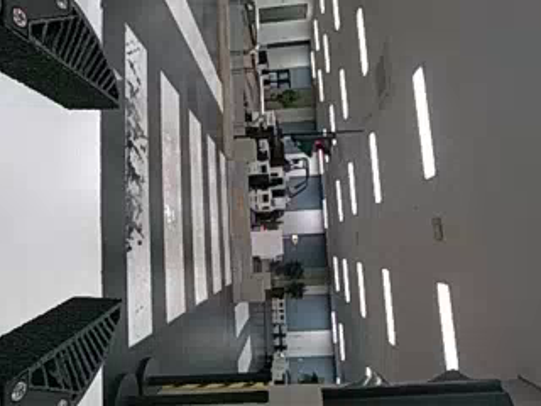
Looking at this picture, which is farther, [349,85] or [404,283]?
[349,85]

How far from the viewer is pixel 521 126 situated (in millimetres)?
2557

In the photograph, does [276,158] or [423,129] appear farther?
[276,158]

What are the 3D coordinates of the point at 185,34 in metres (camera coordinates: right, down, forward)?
(-1.015, -1.995, 4.289)

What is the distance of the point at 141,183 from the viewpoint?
2.698 metres

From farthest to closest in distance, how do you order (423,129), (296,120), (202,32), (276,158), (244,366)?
(296,120), (276,158), (244,366), (202,32), (423,129)

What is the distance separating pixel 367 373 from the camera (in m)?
8.423

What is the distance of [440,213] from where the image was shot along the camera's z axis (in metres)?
4.014

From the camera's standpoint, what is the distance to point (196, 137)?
4.517 meters

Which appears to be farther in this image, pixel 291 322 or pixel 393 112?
pixel 291 322

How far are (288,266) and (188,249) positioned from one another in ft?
36.490

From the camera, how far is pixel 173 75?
3.713m

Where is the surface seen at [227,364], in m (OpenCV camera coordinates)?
(-0.645, 2.402, 5.428)

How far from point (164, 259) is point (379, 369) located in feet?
18.925

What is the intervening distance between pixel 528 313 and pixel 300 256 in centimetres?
1209.6

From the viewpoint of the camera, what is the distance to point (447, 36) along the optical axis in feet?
11.838

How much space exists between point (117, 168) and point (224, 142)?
14.122 feet

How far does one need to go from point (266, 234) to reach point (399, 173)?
4231 millimetres

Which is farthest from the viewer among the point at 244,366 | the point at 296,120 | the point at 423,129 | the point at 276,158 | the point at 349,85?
the point at 296,120

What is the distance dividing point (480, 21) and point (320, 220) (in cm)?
1174.2

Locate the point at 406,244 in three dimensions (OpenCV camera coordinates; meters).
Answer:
(1.907, 0.584, 5.239)

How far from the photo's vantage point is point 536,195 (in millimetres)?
2456

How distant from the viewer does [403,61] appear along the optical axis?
4896 millimetres
